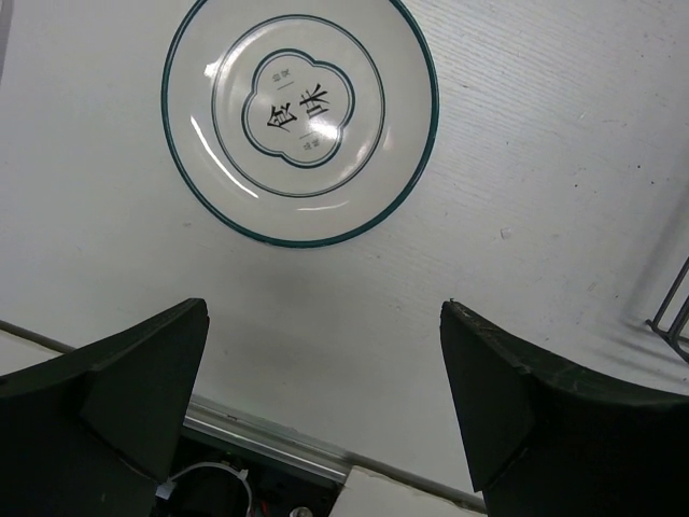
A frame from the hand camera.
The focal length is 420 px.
### Is the gripper pointing at the white plate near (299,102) tightly enough, meaning within 2 cm?
A. No
B. Yes
A

### Tell me how much farther the gripper must advance to line up with the white plate.
A. 18 cm
B. 11 cm
C. 30 cm
A

